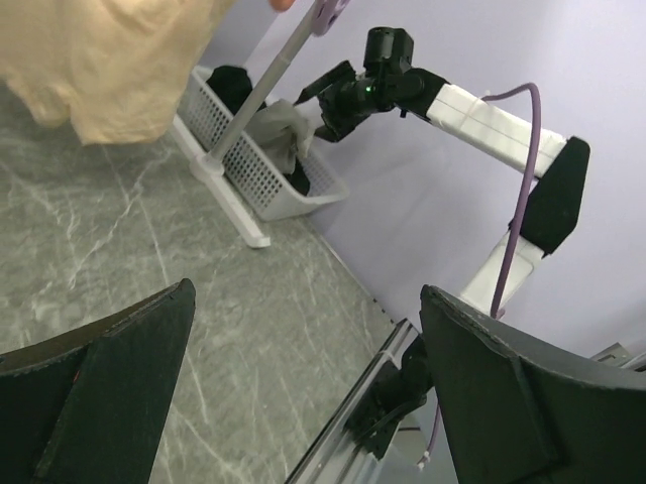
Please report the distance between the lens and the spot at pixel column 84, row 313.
~40.3cm
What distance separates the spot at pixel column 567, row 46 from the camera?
~68.7cm
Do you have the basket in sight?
Yes
